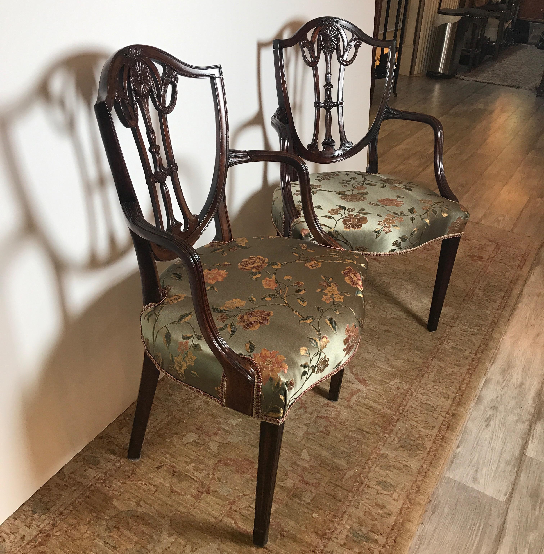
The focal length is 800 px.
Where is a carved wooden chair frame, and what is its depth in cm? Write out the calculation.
Location: (176, 235)
Endpoints: (137, 45), (261, 545)
Size in the image = sqrt((261 - 137)^2 + (545 - 45)^2) = 515 px
True size ≈ 109.3 cm
Depth = focal length * true size / size in the image = 800 * 109.3 / 515 = 169.8 cm
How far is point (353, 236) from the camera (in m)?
2.053
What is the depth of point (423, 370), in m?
2.218
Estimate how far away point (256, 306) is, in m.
1.685
